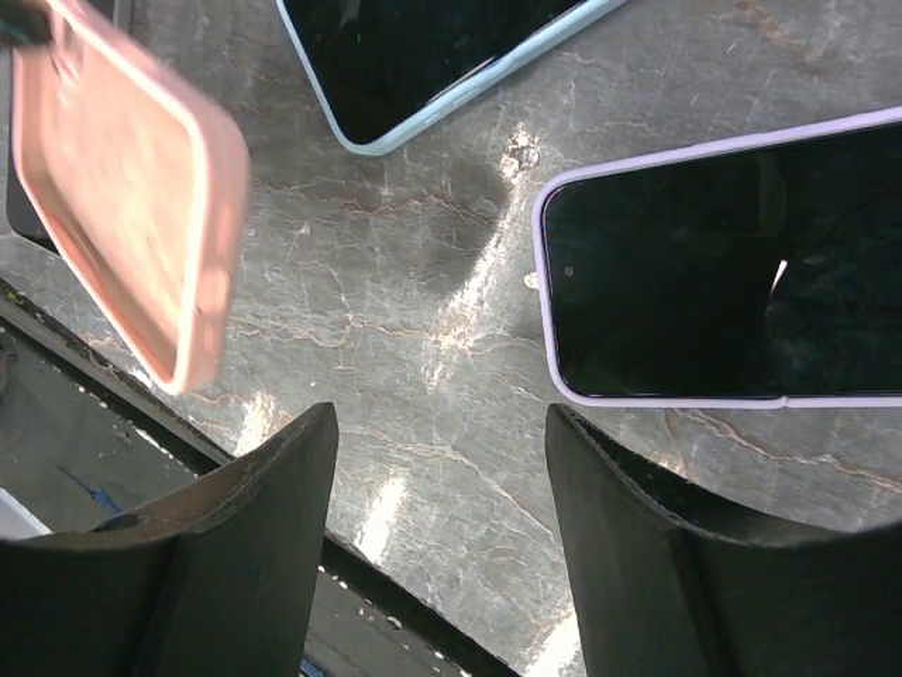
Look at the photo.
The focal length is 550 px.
Q1. Tell the distance of the fingers tips to the pink phone case at (x=133, y=165). I need it in centimeters. Reply in plain English.
A1. About 11.1 centimeters.

Q2. What is the depth gap between the gripper fingertips and the lilac case at (x=853, y=123), along the approach direction only (centimeters)? Reply in plain English.
A2. Around 4.7 centimeters forward.

Q3. How far does the lilac case at (x=853, y=123) sit to either side of the jaws (centimeters)? Reply in plain English.
A3. My estimate is 10.3 centimeters right.

